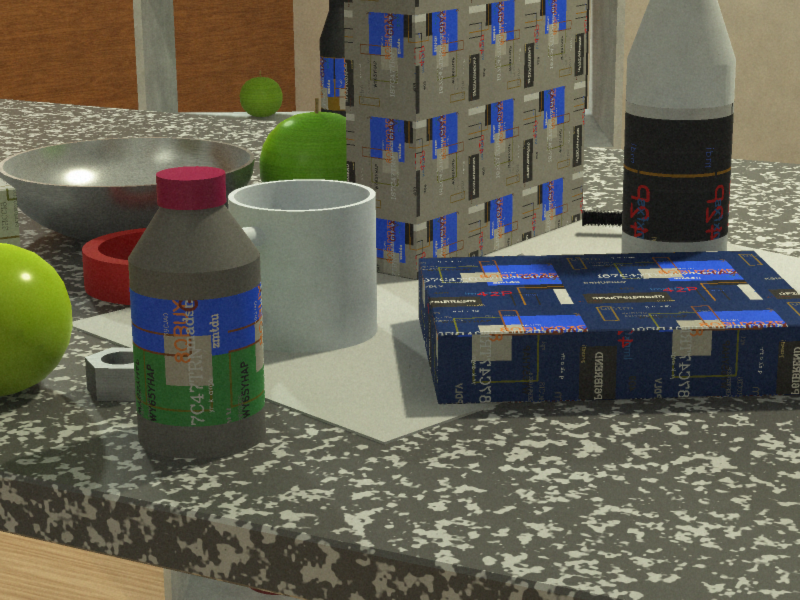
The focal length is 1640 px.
what is distance of the nut at (111, 375) to the camera
Give it in metres. Round it. It's 0.79 metres away.
How far into the scene is the mug at (312, 261), counting from the camera in metres? Round it. Roughly 0.84 metres from the viewpoint.
Depth to the bowl at (111, 168), please. Give it in metres. Round it. That's 1.19 metres.
How much distance separates the camera from pixel (603, 124) in metres? Round it. 2.38 metres or so.
Work out how far the nut at (111, 375) is from the mug at (312, 261). Give it in metres. Round it. Straight line: 0.12 metres.
Looking from the camera, how much further away is pixel (553, 0) than the bottle at (197, 323) in metres? Round it. Depth difference is 0.36 metres.
What's the depth of pixel (594, 35) in this frame in metres? Round it. About 2.48 metres.
Pixel (616, 22) or pixel (491, 51): which one is farther away from the camera? Pixel (616, 22) is further.
